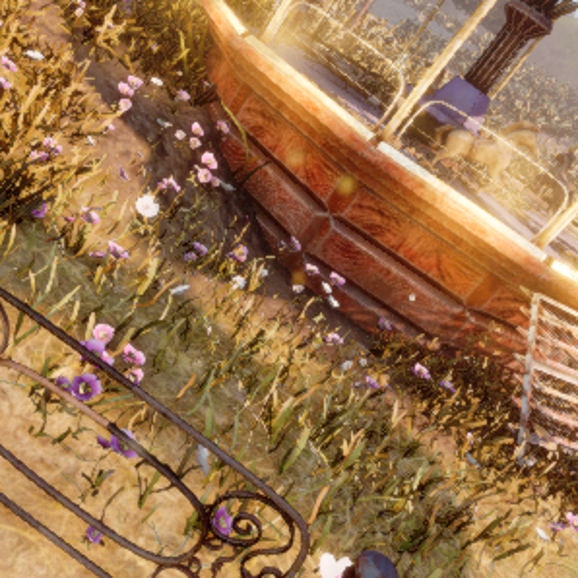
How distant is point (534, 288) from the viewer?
6.87m

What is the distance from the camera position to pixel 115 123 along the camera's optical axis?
21.2 feet

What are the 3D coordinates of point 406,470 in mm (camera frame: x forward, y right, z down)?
(4991, 886, 1412)

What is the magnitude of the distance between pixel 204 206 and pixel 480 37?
51.4 m

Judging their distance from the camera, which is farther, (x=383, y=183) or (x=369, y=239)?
(x=369, y=239)

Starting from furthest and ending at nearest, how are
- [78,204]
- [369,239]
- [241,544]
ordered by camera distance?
[369,239] > [78,204] > [241,544]

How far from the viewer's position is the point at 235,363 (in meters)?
4.44

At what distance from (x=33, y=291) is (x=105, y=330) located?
47 centimetres

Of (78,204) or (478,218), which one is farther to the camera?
(478,218)

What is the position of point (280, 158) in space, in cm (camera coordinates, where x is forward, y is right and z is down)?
(711, -14, -150)

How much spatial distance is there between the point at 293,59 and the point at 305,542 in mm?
7707

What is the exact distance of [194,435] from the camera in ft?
6.59

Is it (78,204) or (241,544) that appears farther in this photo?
(78,204)

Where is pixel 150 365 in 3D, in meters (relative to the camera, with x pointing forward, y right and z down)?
(3.96, -0.92, 0.49)

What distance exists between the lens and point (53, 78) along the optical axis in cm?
601

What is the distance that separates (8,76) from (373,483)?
485cm

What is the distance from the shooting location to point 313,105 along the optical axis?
20.8 feet

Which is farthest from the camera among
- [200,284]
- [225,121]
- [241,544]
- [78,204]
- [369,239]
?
[225,121]

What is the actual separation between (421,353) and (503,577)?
3086mm

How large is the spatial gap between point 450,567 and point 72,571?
2366 mm

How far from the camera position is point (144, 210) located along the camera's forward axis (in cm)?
532

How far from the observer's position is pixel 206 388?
3.75 metres

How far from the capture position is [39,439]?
2829 mm
